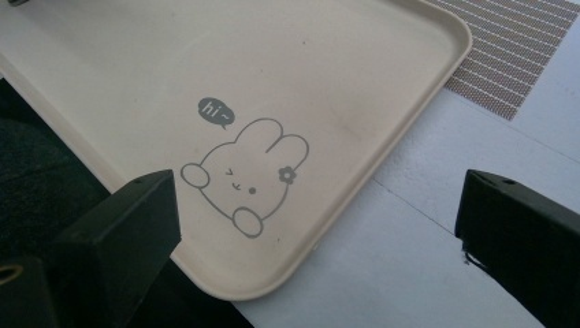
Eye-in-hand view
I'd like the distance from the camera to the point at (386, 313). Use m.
0.153m, roughly.

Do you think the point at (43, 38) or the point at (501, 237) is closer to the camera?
I'd say the point at (501, 237).

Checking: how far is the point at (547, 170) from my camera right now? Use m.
Looks like 0.187m.

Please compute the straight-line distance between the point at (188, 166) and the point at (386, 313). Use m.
It comes to 0.145m.

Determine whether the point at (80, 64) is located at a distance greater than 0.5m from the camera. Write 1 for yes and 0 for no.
0

